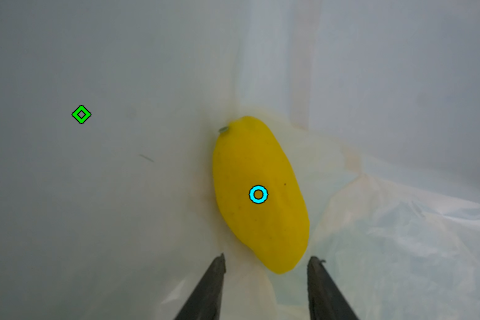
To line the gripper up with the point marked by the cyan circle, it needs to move 0.3cm to the left.
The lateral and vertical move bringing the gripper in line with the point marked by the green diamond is 7.8cm to the left and 6.0cm up.
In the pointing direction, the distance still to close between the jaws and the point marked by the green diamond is 2.4cm.
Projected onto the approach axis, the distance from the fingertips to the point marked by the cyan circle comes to 3.7cm.
